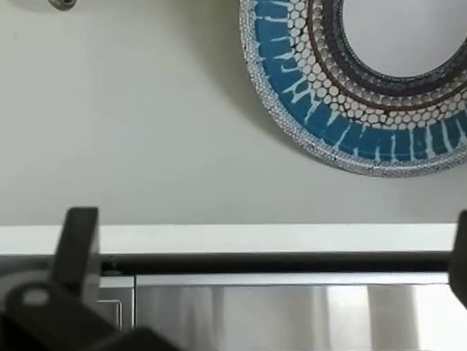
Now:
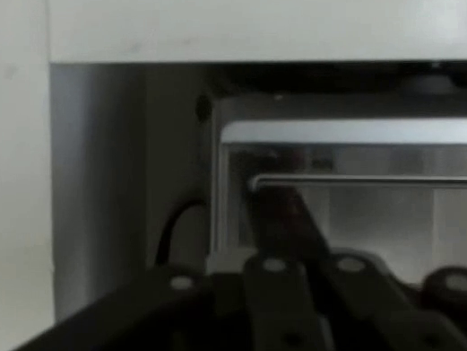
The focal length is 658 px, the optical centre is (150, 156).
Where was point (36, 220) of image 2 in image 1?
out of view
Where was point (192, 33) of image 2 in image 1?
out of view
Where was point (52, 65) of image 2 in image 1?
out of view
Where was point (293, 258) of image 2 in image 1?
on the gripper
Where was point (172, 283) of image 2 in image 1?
on the gripper
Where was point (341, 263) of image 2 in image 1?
on the gripper
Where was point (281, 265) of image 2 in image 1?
on the gripper
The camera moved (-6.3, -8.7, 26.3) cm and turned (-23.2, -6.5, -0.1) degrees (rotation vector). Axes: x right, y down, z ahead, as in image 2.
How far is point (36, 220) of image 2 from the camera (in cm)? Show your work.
In image 1: out of view, so can't triangulate
Estimated depth ≈ 15.8 cm
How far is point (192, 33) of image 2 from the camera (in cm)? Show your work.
In image 1: out of view, so can't triangulate
Estimated depth ≈ 14.8 cm
